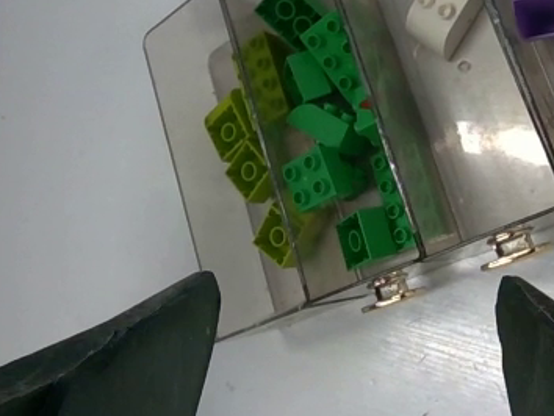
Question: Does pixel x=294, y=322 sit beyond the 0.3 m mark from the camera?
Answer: Yes

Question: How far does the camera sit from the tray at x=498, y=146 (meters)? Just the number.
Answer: 0.348

